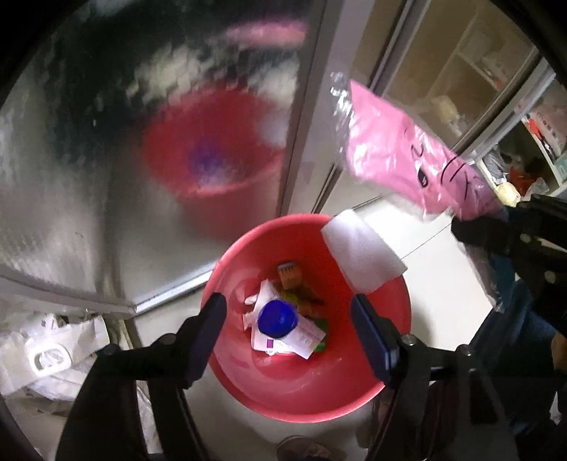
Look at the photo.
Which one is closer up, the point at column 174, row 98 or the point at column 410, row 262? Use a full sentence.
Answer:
Of the point at column 174, row 98 and the point at column 410, row 262, the one in front from the camera's view is the point at column 174, row 98.
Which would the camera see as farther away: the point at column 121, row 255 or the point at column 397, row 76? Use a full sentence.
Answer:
Of the point at column 121, row 255 and the point at column 397, row 76, the camera is farther from the point at column 121, row 255.
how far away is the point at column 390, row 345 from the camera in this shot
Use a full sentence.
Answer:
From the lens, the point at column 390, row 345 is about 0.069 metres away.
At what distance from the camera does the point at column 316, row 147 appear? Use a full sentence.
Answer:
The z-distance from the camera to the point at column 316, row 147 is 0.180 metres.
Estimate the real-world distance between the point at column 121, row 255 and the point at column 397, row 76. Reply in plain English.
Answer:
Straight-line distance, the point at column 121, row 255 to the point at column 397, row 76: 0.300 metres.
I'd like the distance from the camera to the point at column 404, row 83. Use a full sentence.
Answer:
Along the camera's viewing axis, the point at column 404, row 83 is 0.133 metres out.
